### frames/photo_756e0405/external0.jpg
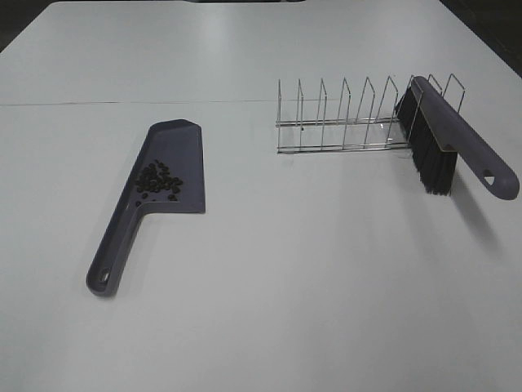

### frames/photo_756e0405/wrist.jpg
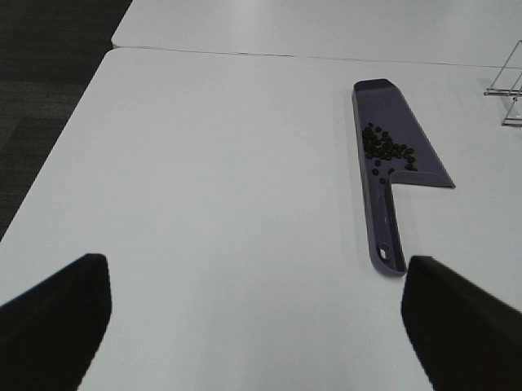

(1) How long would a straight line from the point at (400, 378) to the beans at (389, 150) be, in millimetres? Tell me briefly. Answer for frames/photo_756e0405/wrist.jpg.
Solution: The distance is about 272 mm.
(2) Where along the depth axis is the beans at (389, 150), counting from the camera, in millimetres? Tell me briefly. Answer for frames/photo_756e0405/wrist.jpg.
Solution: Depth: 518 mm.
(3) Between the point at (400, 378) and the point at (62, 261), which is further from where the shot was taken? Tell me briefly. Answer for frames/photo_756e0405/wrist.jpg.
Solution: Looks like the point at (62, 261).
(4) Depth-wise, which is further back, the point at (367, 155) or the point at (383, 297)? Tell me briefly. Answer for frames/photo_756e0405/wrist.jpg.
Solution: The point at (367, 155) is deeper.
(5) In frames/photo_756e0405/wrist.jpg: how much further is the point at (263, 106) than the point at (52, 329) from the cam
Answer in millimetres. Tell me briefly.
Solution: My estimate is 488 mm.
